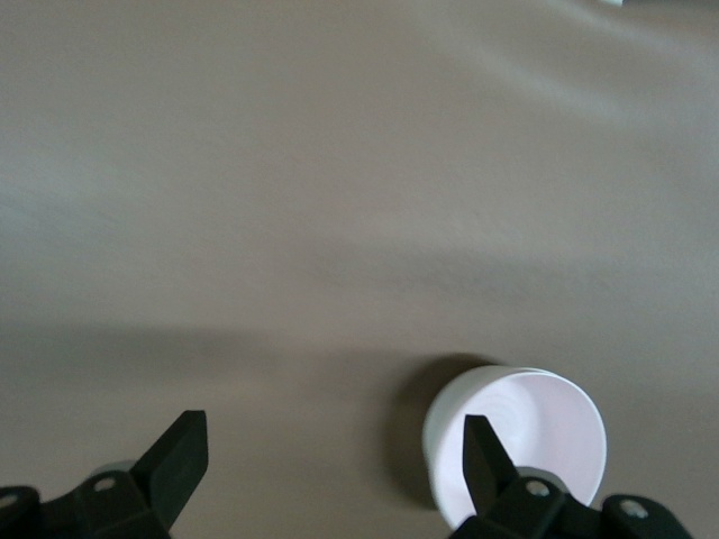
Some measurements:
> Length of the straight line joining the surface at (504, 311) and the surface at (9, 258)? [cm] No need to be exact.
31 centimetres.
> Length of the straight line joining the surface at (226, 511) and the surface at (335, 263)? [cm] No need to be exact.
17 centimetres.
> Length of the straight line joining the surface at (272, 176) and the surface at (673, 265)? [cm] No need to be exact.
31 centimetres.
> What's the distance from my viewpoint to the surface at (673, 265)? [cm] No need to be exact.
34 centimetres.
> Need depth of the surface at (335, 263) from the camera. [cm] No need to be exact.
28 centimetres.
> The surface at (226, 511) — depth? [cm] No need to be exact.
27 centimetres.
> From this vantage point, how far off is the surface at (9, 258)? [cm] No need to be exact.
24 centimetres.
